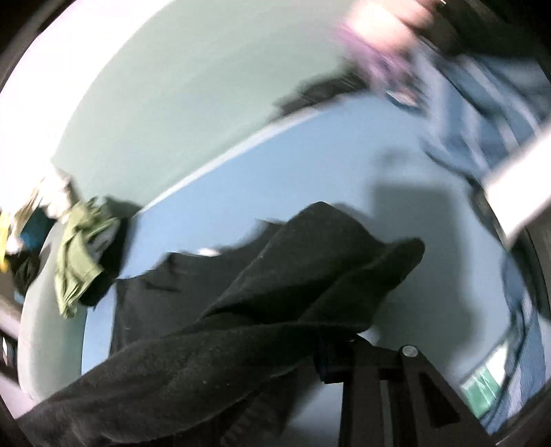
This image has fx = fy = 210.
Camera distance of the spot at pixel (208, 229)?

33.6 cm.

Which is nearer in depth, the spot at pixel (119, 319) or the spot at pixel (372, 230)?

The spot at pixel (372, 230).

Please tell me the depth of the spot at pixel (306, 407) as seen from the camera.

13.9 cm.

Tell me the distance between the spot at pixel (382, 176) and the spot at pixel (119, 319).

51.9 cm.

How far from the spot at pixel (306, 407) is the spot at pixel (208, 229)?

28.9 cm.

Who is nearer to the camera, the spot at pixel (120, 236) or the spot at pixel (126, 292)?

The spot at pixel (126, 292).

